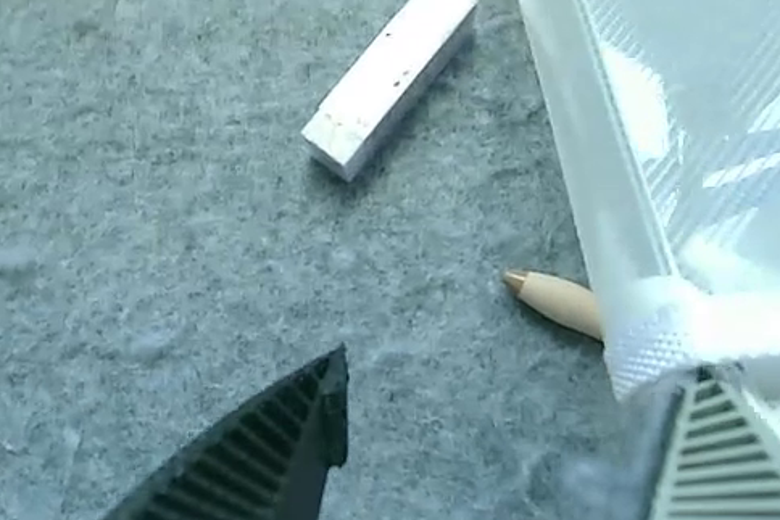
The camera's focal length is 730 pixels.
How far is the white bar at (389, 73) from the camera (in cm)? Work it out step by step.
Physical size ≈ 1.9 cm
Edge pixels: (365, 54), (419, 97)
Size in the image = √((419 - 365)² + (97 - 54)²) = 69 px
Distance from the camera = focal length · physical size / size in the image = 730 · 1.9 / 69 = 20.1 cm
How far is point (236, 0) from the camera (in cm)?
22.2
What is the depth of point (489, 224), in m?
0.199
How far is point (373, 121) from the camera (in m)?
0.192
